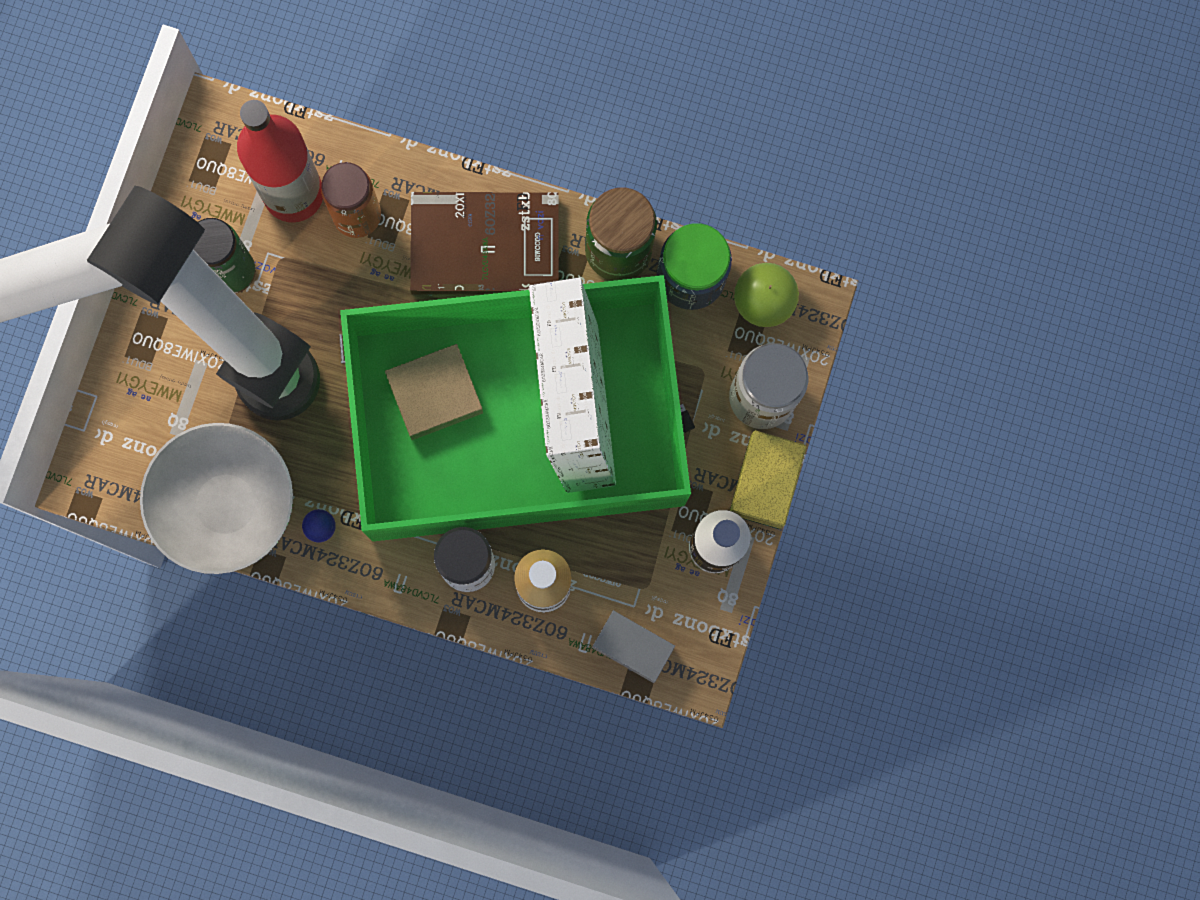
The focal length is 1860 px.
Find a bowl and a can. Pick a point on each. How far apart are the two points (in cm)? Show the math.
Bowl: at (216, 498), depth ≈ 224.8 cm
Can: at (464, 559), depth ≈ 212.5 cm
Difference across the image ≈ 31.6 cm
Depth difference = 224.8 - 212.5 = 12.3 cm
Total distance = √(difference across the image² + depth difference²) = √(31.6² + 12.3²) = 33.9 cm
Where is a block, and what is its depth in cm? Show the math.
Position in the image: (633, 646)
Edge pixels: (603, 629), (664, 664)
Apparent span = √((664 - 603)² + (664 - 629)²) = 70 px
True span ≈ 8.4 cm
Distance = focal length · true span / apparent span = 1860 · 8.4 / 70 = 223.2 cm
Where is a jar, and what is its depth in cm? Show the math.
Position in the image: (694, 266)
Edge pixels: (685, 308), (703, 224)
Apparent span = √((703 - 685)² + (308 - 224)²) = 86 px
True span ≈ 10.8 cm
Distance = focal length · true span / apparent span = 1860 · 10.8 / 86 = 233.6 cm
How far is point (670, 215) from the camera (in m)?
3.078
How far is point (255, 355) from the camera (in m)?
2.050
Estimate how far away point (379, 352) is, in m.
2.281
